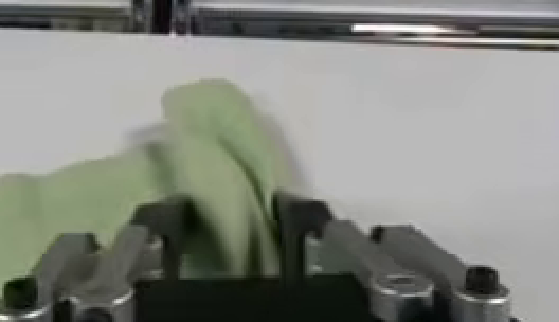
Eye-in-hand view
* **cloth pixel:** (x=229, y=170)
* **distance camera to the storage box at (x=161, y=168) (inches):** No storage box visible
